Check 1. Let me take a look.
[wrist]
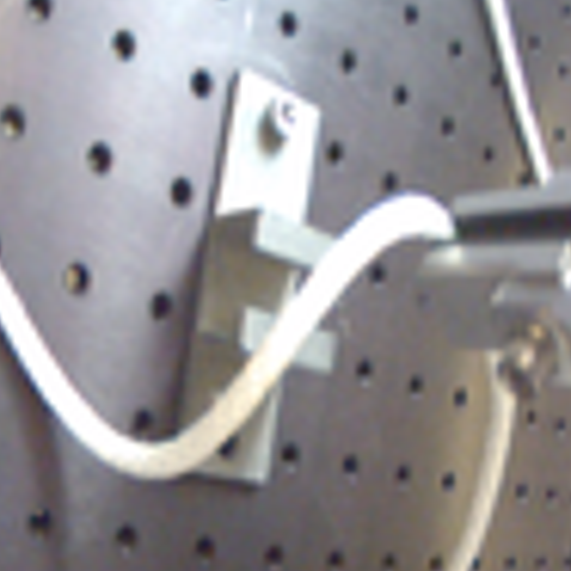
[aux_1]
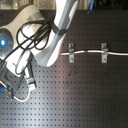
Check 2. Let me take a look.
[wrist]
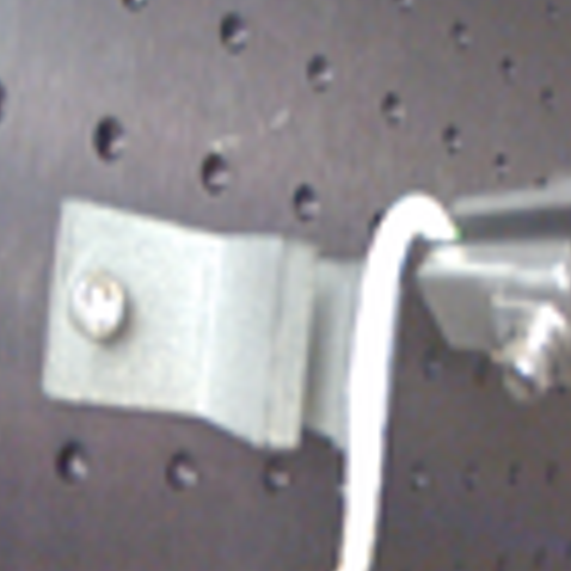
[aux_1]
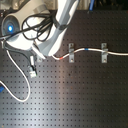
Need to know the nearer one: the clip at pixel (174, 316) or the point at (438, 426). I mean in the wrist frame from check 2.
the clip at pixel (174, 316)

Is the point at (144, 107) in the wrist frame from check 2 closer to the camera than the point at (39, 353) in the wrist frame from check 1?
yes

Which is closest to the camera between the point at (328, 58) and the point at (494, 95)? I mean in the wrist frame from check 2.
the point at (328, 58)

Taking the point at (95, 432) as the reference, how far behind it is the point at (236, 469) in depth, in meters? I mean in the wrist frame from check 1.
0.031 meters

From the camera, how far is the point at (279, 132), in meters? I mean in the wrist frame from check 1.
0.181 meters

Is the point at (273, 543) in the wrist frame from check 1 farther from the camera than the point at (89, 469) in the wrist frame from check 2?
yes

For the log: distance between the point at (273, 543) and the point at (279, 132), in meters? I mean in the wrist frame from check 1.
0.093 meters

